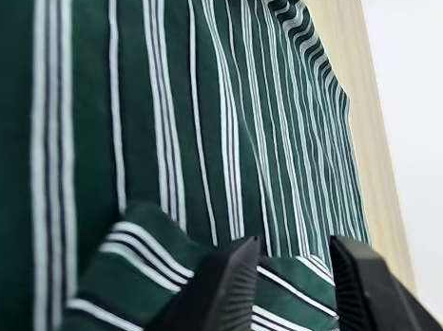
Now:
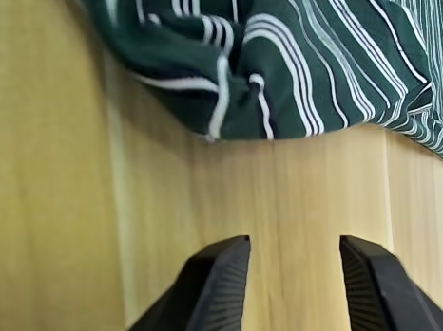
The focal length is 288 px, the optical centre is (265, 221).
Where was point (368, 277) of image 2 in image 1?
on the gripper
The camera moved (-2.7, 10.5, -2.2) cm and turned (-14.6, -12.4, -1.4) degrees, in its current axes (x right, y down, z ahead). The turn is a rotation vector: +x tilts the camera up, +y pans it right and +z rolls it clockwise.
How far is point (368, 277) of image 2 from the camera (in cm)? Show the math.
Match in image 1: it moves with the camera, so can't triangulate
Depth by eye ≈ 6.9 cm
